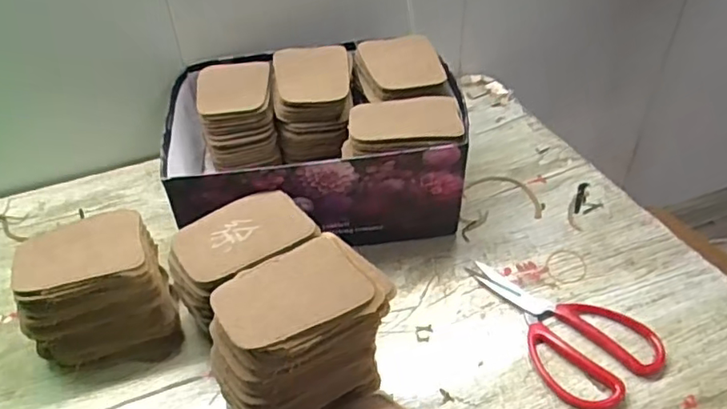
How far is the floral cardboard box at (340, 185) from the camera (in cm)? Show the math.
Opposite edges: (162, 141), (468, 155)
Actual size: about 36.6 cm
Size in the image = sqrt((468 - 162)^2 + (155 - 141)^2) = 306 px
Focal length: about 590 px
Distance = focal length * actual size / size in the image = 590 * 36.6 / 306 = 70.6 cm
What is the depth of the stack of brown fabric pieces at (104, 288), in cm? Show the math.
Opposite edges: (11, 287), (171, 288)
Actual size: about 15.8 cm
Size in the image = sqrt((171 - 11)^2 + (288 - 287)^2) = 160 px
Distance = focal length * actual size / size in the image = 590 * 15.8 / 160 = 58.3 cm
